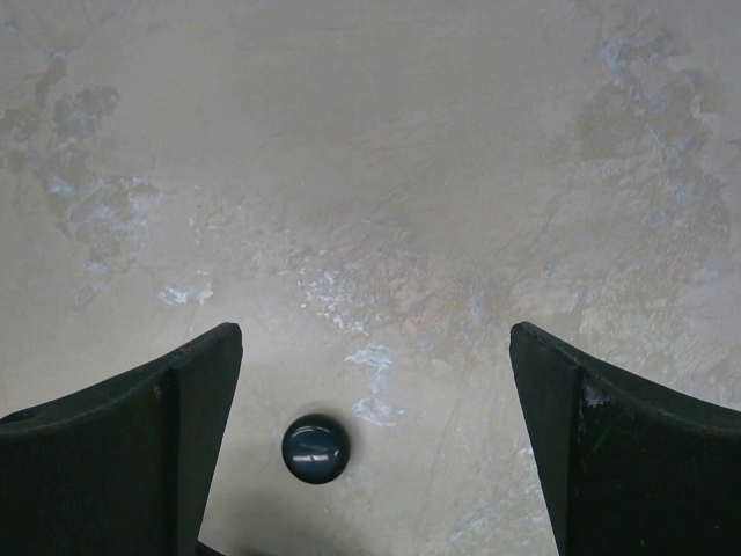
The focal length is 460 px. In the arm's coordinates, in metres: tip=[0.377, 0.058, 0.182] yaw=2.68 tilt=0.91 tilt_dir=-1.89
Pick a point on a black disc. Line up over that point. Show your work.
Black disc: pixel (315, 443)
Spot straight below the gripper: (422, 307)
Offset right in the image ≈ -0.072 m
Offset up in the image ≈ -0.093 m
Image right, in the arm's axes = (cos(yaw), sin(yaw)) = (cos(2.68), sin(2.68)) = (-0.895, 0.445)
Image up, in the arm's axes = (-sin(yaw), cos(yaw)) = (-0.445, -0.895)
Move = offset right × image right + offset up × image up = -0.072 × (-0.895, 0.445) + (-0.093) × (-0.445, -0.895) = (0.106, 0.051) m
Goal = tip + move = (0.377, 0.058) + (0.106, 0.051) = (0.483, 0.109) m
Length of the move = √(0.106² + 0.051²) = 0.118 m
Lined up already (within 0.02 m)? 0.118 ≥ 0.02, so no
